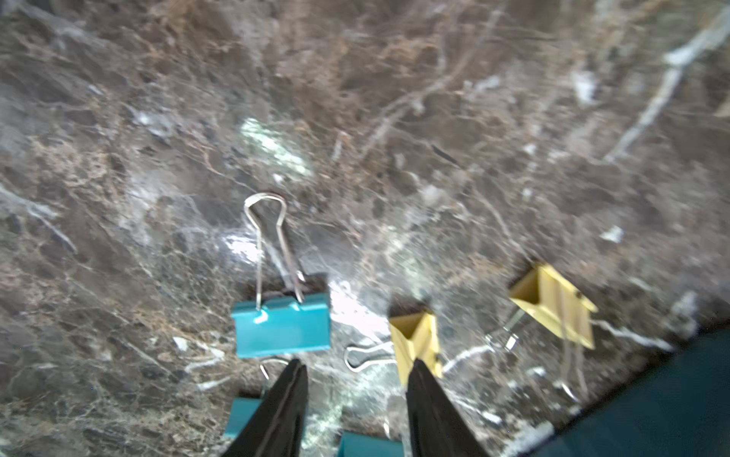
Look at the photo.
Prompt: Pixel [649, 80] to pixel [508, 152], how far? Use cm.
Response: 6.7 cm.

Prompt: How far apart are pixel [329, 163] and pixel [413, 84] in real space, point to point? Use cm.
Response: 4.9 cm.

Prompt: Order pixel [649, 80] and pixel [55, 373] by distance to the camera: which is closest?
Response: Pixel [649, 80].

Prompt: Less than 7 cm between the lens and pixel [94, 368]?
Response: No.

